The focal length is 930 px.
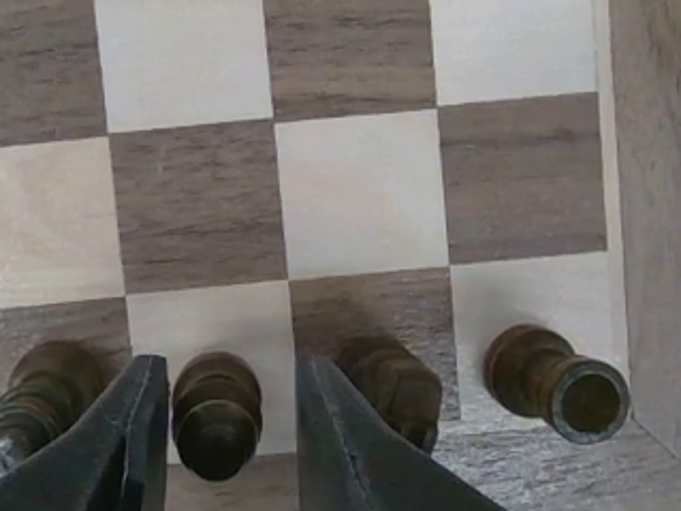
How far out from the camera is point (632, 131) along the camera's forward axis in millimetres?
182

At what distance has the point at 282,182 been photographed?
0.568 ft

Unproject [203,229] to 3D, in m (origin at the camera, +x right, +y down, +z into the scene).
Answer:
(-0.026, -0.005, 0.172)

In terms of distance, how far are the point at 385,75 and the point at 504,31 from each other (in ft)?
0.078

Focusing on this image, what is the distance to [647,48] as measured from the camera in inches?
7.14

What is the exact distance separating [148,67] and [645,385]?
0.113 m

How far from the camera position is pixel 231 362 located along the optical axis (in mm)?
169

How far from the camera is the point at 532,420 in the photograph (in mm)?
183

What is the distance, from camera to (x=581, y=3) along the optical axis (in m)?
0.179

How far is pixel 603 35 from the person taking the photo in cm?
18.0

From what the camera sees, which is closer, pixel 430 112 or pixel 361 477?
pixel 361 477

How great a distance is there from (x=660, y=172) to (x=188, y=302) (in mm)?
93

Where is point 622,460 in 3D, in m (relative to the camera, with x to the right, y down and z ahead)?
(0.054, 0.040, 0.187)

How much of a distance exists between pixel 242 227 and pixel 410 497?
0.092 m

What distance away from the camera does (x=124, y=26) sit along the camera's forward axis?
16.7cm

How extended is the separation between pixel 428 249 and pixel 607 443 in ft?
0.172

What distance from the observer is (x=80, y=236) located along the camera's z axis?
0.552 ft

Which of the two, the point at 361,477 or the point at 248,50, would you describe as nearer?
the point at 361,477

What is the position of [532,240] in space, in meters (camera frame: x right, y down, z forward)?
(0.036, -0.003, 0.181)

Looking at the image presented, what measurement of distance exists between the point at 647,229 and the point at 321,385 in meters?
0.087
